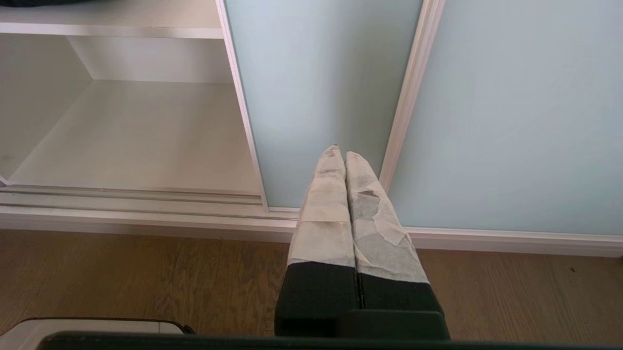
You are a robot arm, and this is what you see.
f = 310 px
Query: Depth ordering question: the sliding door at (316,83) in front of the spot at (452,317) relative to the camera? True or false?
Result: true
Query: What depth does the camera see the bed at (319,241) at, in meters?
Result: not in this picture
